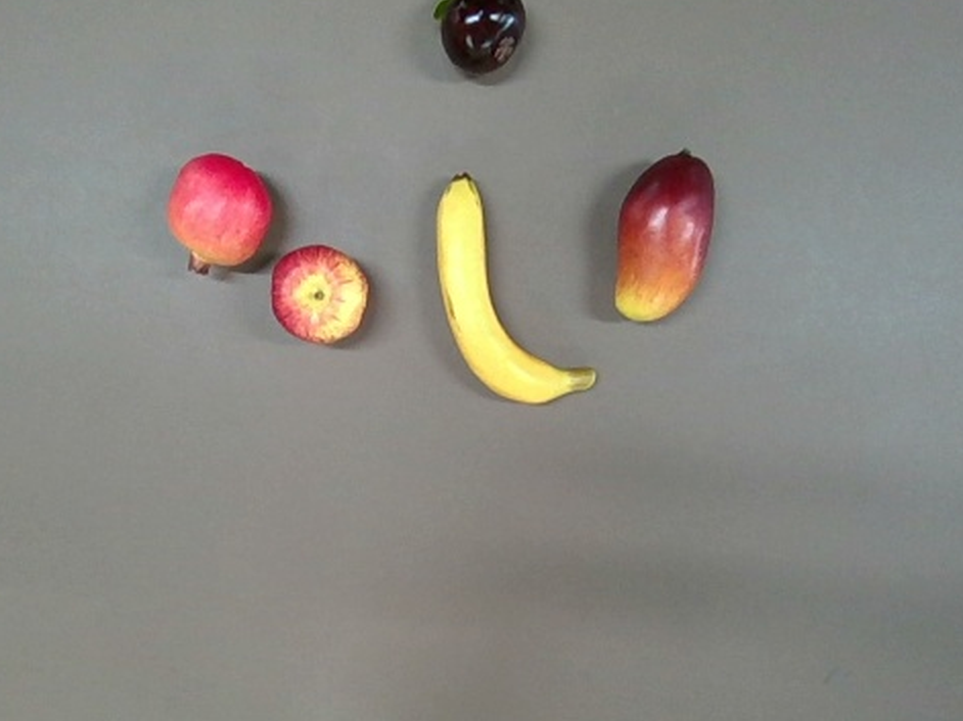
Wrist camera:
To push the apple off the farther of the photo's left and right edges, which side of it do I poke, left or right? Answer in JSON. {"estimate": "left"}
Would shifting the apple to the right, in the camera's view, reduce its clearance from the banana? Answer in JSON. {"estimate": "yes"}
